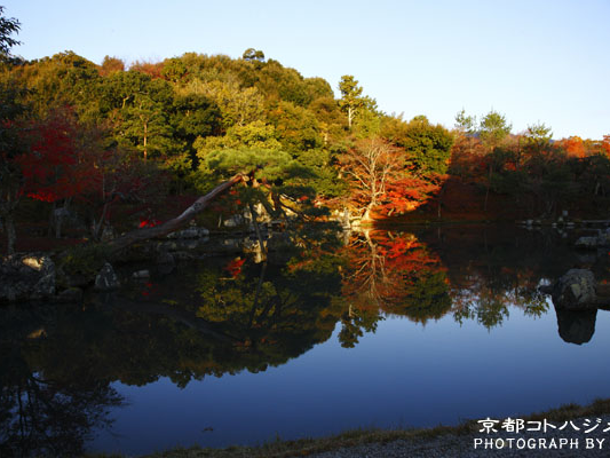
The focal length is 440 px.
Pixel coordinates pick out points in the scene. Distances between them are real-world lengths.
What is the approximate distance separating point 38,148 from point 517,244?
18821mm

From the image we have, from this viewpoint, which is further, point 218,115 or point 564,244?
point 218,115

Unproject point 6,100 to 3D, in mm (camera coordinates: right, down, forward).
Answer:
(-4565, -1968, 6504)

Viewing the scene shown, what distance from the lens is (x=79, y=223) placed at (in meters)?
18.7

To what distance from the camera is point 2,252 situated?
1194 cm

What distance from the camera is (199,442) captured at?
13.5ft

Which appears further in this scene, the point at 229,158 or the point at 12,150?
the point at 229,158

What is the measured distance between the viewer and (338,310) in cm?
893

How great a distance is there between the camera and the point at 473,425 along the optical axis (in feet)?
12.1

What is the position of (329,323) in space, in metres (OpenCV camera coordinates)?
(0.44, 1.75, 8.09)

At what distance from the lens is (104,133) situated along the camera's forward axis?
22.6 m

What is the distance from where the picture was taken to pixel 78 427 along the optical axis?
4.41 m

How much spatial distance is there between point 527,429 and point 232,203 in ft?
41.1

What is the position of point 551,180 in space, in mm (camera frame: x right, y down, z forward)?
(17068, -3379, 30819)

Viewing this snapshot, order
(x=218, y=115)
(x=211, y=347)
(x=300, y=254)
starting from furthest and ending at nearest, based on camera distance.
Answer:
(x=218, y=115) → (x=300, y=254) → (x=211, y=347)

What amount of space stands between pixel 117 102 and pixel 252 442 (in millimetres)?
25721

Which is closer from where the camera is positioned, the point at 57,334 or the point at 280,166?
the point at 57,334

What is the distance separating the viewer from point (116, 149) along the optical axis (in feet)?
60.9

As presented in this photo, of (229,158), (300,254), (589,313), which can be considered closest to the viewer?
(589,313)

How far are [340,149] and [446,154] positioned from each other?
27.4 feet

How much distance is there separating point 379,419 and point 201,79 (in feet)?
108

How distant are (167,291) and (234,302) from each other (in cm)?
234

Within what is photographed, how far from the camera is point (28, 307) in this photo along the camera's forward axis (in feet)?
31.2
